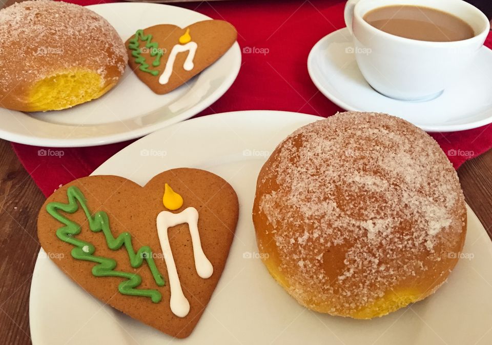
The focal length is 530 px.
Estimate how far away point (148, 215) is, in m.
0.261
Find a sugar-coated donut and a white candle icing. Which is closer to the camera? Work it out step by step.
Sugar-coated donut: pixel (359, 215), depth ≈ 21.7 cm
White candle icing: pixel (170, 264), depth ≈ 24.5 cm
Compare the depths: 21.7 < 24.5
Answer: sugar-coated donut
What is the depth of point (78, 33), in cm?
33.1
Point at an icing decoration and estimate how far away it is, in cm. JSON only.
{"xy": [111, 243], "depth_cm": 24.5}
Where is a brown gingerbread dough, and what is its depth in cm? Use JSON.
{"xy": [144, 232], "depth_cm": 25.4}
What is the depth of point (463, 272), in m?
0.235
